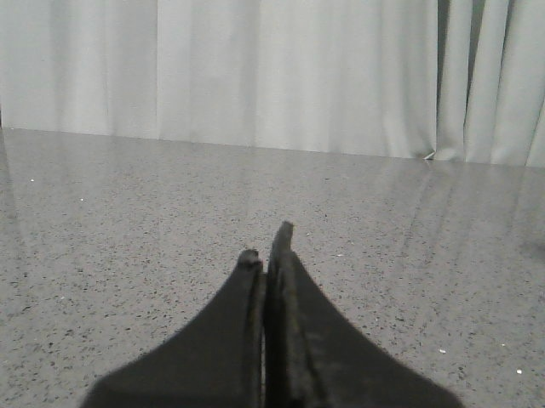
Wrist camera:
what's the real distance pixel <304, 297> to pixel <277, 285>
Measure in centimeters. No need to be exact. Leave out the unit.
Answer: 1
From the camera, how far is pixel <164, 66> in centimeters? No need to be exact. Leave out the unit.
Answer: 74
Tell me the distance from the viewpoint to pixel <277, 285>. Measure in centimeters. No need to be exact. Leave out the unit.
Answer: 10
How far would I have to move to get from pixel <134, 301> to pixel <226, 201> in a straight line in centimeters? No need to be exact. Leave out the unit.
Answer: 22
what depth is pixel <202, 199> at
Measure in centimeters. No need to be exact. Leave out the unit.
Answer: 50
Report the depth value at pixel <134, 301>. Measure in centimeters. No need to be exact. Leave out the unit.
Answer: 29
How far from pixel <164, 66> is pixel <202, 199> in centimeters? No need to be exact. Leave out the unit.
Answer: 35
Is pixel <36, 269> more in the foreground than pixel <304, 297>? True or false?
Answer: False.
